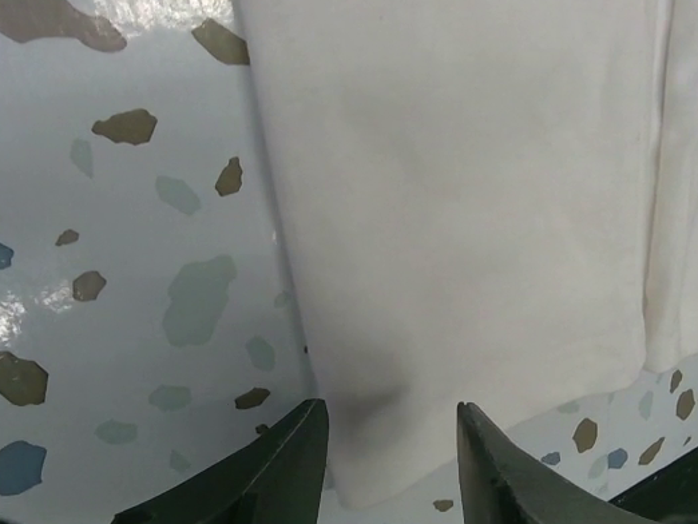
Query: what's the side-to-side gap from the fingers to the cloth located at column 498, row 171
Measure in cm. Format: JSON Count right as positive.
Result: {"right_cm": 3.5}
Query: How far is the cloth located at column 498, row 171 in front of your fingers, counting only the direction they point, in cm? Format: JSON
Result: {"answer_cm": 7.1}
